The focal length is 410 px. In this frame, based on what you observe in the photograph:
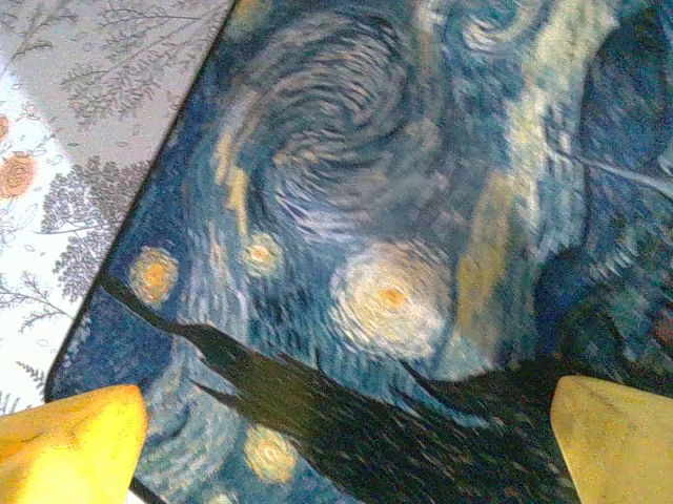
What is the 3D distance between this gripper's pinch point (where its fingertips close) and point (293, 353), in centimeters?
2.4

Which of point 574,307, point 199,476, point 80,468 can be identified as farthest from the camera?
point 199,476

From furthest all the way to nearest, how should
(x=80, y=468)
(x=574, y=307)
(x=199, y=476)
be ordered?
(x=199, y=476) → (x=574, y=307) → (x=80, y=468)

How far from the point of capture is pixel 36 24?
0.898 feet

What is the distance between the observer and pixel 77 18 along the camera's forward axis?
0.868 ft

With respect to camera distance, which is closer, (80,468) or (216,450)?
(80,468)

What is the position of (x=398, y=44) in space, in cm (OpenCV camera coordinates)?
(1.6, -5.8, 11.3)

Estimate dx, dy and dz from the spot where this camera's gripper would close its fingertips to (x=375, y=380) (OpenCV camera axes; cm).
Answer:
(0.7, -0.2, 1.1)

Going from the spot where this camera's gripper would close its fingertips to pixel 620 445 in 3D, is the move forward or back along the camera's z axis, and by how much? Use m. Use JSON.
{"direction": "back", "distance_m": 0.022}

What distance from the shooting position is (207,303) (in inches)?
4.69

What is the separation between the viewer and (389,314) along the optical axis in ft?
0.346

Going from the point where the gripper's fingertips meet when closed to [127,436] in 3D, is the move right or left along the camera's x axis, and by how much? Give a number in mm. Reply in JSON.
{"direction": "left", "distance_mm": 48}

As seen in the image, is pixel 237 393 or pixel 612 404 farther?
pixel 237 393

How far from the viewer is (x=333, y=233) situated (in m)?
0.112

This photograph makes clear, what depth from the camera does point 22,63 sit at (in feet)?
0.896

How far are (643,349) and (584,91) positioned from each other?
0.203 feet

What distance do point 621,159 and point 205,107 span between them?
115 millimetres

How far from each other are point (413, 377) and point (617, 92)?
8.5 centimetres

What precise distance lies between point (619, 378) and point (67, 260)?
0.274 m

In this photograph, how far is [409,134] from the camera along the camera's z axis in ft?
0.358

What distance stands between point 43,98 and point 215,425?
0.867 feet

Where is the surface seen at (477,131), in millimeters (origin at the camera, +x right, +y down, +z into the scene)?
(35, -31, 105)

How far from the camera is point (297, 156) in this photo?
0.117 metres

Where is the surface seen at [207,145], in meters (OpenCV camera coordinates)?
(-0.041, -0.033, 0.126)

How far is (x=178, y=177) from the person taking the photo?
5.01 inches

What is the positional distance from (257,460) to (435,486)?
1.87 inches

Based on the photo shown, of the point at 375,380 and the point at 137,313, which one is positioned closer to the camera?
the point at 375,380
